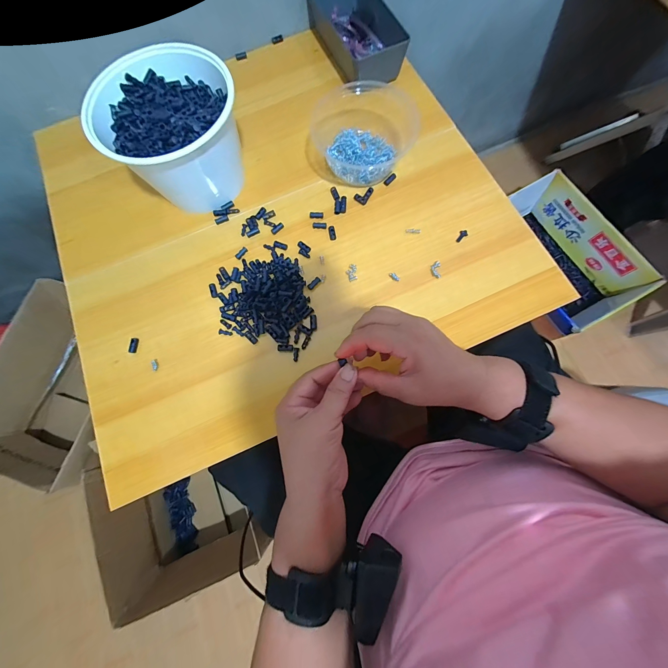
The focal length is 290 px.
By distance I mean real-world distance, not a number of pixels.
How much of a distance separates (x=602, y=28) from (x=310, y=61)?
0.776 m

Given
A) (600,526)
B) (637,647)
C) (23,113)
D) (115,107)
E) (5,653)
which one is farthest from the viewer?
(5,653)

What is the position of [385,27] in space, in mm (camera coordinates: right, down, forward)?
(79, -468, 448)

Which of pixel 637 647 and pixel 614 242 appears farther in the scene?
pixel 614 242

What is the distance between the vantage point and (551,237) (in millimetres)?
864

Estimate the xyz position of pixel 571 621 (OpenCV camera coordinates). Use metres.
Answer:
(0.135, 0.163, 0.166)

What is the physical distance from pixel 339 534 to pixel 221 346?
0.240 meters

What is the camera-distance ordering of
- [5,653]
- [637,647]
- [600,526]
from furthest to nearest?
[5,653]
[600,526]
[637,647]

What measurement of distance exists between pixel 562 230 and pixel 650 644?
96.3 centimetres

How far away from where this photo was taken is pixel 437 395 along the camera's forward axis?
0.251m

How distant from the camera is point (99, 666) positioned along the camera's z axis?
70.9cm

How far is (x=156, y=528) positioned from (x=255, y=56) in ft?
3.213

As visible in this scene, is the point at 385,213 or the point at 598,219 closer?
the point at 385,213

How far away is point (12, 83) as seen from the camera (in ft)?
1.403

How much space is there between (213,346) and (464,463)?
315 millimetres

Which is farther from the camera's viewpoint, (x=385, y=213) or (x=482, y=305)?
(x=385, y=213)

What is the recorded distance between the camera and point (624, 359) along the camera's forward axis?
83.1 centimetres

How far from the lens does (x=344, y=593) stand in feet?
0.742

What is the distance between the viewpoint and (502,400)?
0.246m

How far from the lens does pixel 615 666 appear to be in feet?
0.478

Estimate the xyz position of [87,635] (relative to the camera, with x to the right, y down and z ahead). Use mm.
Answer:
(-627, 766, 746)

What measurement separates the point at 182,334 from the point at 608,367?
1067mm

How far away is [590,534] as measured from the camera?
0.657ft
